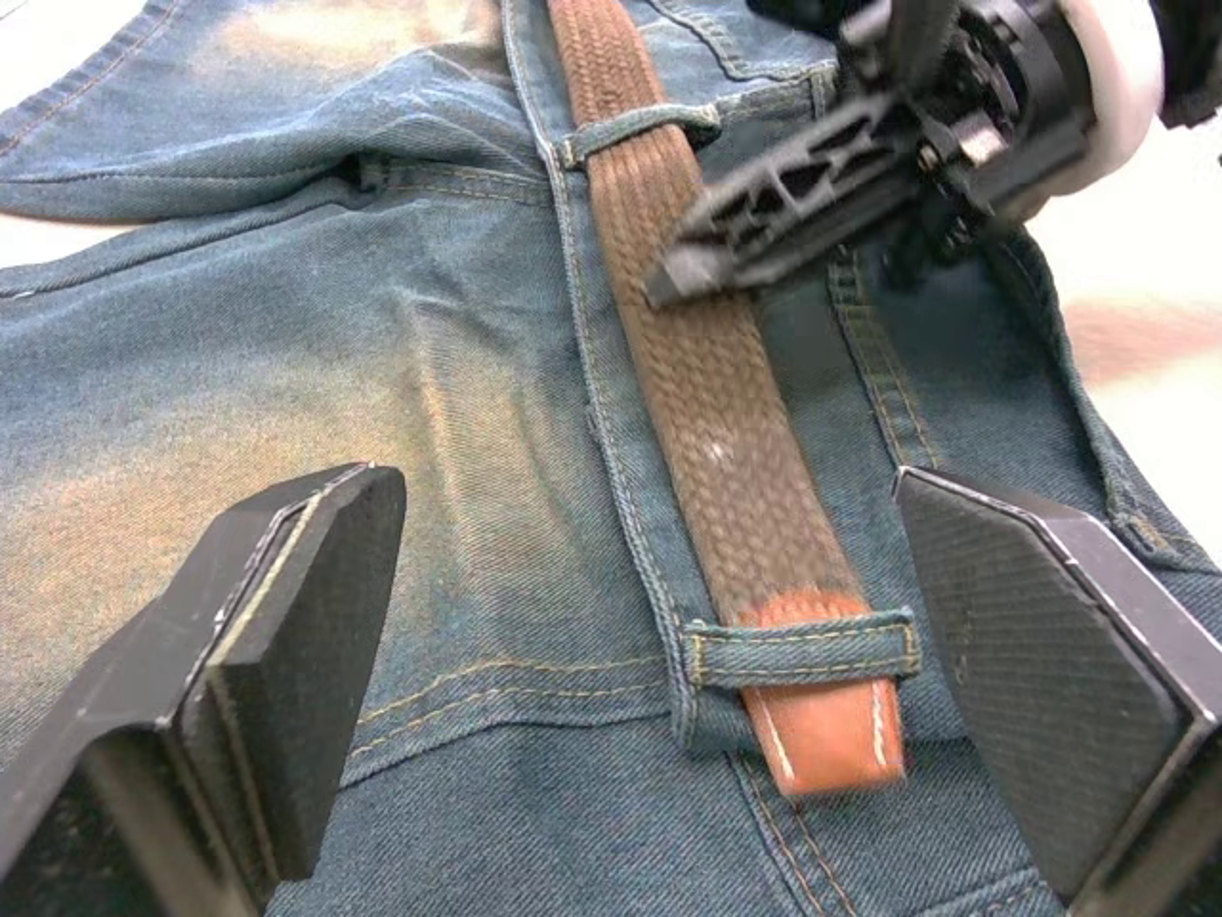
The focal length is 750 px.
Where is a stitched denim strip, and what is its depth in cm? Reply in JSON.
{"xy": [846, 648], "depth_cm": 14.3}
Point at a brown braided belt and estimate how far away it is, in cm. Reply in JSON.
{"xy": [778, 572], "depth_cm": 15.6}
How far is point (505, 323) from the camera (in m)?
0.212
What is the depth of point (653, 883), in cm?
13.7
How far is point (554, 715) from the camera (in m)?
0.152
